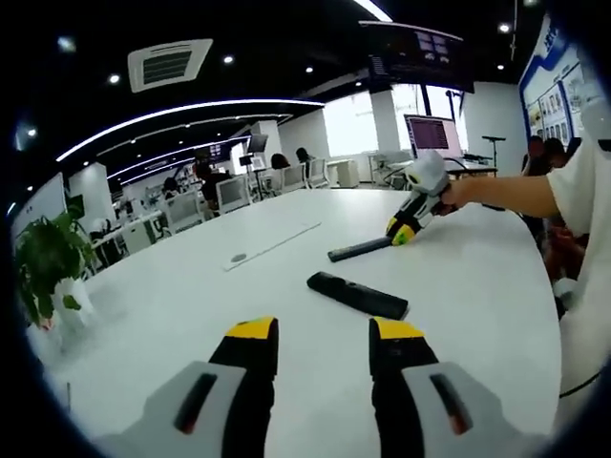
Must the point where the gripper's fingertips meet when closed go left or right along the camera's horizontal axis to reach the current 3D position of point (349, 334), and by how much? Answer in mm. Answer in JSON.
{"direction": "right", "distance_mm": 36}

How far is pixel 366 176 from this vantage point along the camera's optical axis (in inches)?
189.37

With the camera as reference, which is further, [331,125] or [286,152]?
[286,152]

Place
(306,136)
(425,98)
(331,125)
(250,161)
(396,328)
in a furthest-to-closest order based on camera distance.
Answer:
(306,136), (331,125), (250,161), (425,98), (396,328)

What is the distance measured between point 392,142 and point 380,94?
1.260 metres

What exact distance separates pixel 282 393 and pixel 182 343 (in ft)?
0.537

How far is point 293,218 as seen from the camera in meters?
0.667

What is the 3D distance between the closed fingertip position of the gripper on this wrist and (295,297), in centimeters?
16.9

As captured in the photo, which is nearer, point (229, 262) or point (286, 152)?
point (229, 262)

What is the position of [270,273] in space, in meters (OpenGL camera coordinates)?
(-0.091, -0.076, -0.356)

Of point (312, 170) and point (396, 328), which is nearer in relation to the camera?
point (396, 328)

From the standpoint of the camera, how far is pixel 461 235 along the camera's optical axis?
1.191 ft

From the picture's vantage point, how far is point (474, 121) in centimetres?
263.3

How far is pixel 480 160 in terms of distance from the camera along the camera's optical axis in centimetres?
112.2

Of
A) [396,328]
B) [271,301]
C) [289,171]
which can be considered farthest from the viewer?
[289,171]

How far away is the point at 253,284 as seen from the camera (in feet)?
1.068

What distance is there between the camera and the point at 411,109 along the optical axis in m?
3.524

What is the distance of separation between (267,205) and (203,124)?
5.453m

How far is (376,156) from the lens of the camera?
14.336 ft

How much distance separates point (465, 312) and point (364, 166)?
4.964 metres

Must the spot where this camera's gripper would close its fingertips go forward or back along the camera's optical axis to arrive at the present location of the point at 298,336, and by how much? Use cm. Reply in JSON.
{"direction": "forward", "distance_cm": 8.7}

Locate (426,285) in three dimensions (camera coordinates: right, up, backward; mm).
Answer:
(151, -77, -251)

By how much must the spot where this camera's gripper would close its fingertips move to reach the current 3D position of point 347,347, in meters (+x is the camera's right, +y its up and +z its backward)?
(0.032, -0.072, -0.062)

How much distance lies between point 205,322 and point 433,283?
0.340m

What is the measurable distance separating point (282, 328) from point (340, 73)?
453.3 centimetres

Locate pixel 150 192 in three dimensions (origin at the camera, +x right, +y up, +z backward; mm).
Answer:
(-4927, 1144, -4175)

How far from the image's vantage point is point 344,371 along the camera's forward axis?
0.521ft
